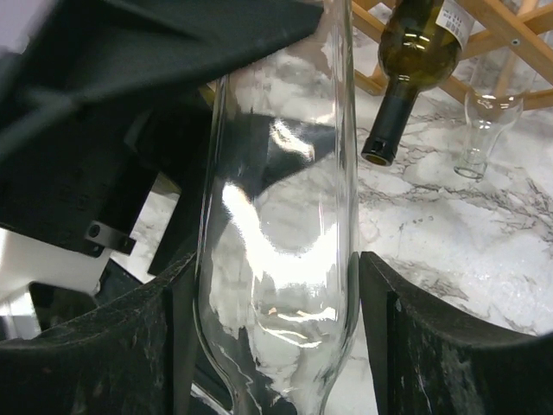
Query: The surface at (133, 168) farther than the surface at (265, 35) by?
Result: ~0.059 metres
